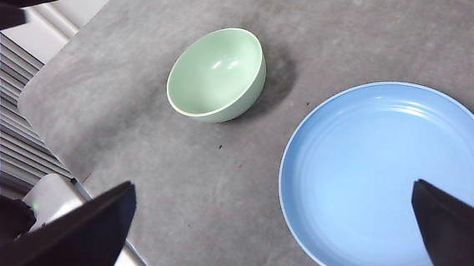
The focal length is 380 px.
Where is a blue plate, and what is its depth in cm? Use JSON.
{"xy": [355, 158], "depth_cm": 38.5}
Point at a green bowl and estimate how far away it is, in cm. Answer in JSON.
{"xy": [215, 80], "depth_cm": 53.8}
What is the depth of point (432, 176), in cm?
35.2
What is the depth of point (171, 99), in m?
0.477
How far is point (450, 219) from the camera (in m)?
0.098
